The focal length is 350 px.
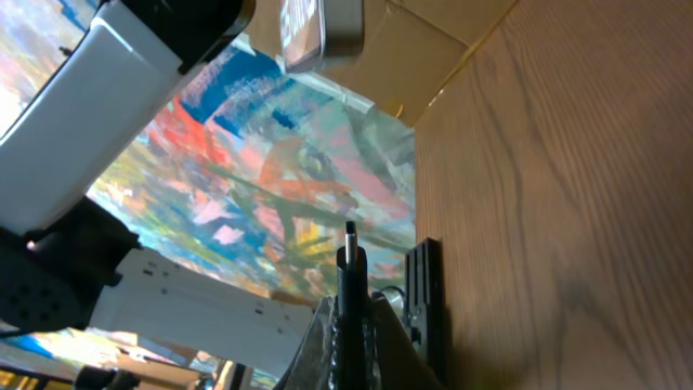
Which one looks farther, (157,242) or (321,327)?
(157,242)

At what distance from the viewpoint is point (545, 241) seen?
0.350m

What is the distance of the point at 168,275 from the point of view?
310 mm

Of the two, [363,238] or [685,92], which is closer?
[685,92]

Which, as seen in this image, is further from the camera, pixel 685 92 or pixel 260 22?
pixel 260 22

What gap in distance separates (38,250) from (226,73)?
0.625 metres

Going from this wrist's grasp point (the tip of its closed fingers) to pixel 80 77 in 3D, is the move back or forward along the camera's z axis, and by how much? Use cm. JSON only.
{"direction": "forward", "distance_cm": 11.7}

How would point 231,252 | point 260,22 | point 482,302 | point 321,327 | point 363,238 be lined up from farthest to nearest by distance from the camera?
1. point 231,252
2. point 363,238
3. point 260,22
4. point 482,302
5. point 321,327

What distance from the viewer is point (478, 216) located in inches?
18.27

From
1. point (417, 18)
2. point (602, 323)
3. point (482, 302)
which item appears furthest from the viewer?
point (417, 18)

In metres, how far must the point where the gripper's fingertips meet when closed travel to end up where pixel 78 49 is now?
0.226

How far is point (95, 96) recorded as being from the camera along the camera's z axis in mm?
218

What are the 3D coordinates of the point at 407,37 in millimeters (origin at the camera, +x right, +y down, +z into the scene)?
(123, -297, 667)

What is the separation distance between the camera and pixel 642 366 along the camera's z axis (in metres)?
0.237

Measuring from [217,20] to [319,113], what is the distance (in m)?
0.649

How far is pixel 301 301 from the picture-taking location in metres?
1.698

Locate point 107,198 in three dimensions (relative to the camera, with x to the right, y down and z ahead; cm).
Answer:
(-85.9, 2.1, 127.2)

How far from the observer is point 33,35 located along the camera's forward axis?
77.8 cm

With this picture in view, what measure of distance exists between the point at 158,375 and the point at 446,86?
4.053 metres

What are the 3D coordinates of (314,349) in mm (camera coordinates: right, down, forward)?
(-6, 31, 68)

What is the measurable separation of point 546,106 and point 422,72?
33.5 cm

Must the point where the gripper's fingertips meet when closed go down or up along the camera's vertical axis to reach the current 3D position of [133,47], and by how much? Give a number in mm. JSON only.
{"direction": "up", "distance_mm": 121}

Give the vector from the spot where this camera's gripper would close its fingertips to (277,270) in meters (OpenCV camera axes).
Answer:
(-0.278, 0.293, 1.400)

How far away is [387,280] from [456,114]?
36.37 inches

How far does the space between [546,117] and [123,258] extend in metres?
0.471

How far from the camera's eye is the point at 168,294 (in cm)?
30.1

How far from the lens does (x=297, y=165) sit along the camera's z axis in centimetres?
99.8
